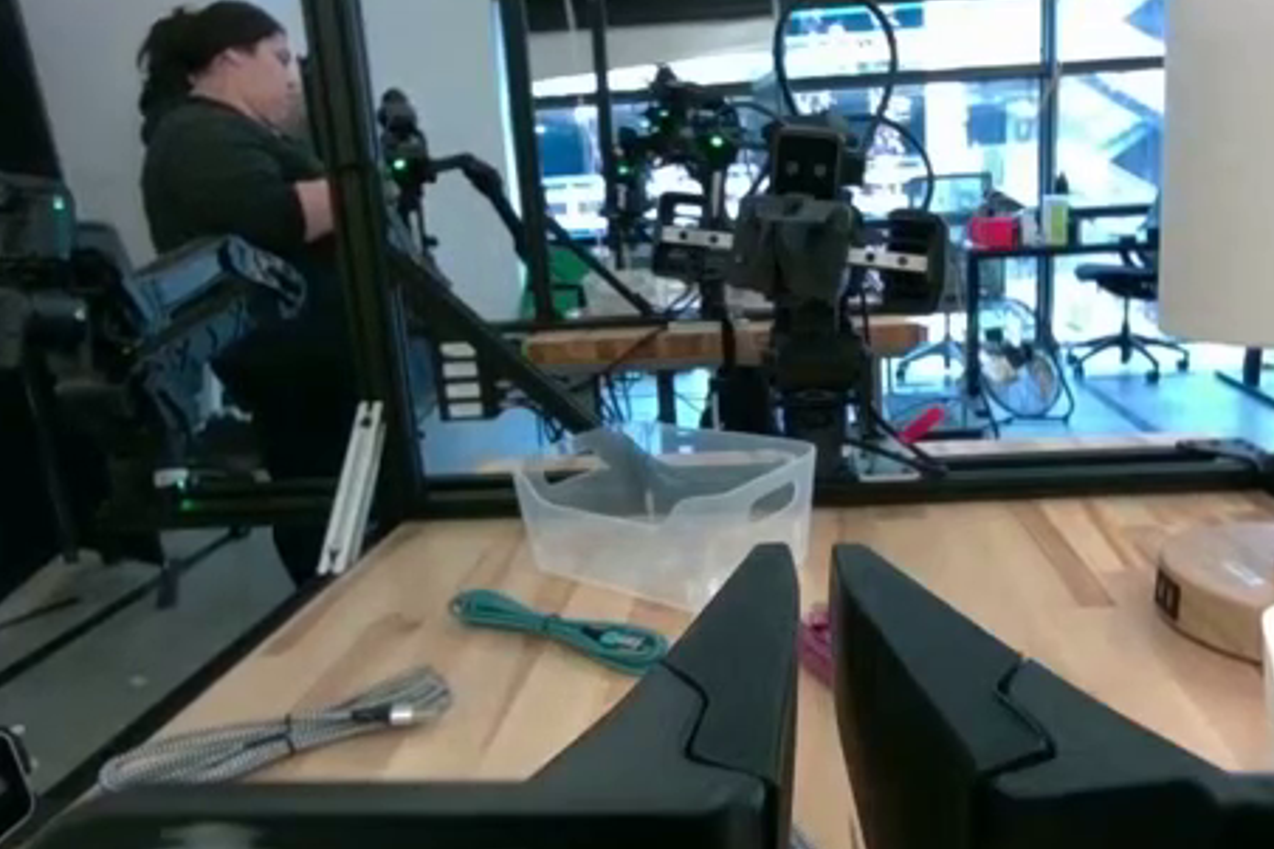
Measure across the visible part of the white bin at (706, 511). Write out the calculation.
Real size: about 20.3 cm
Opposite edges: (520, 499), (808, 532)
Apparent size = sqrt((808 - 520)^2 + (532 - 499)^2) = 290 px
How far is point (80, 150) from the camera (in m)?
2.570
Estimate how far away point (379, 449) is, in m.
0.767
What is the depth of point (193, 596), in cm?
271.6
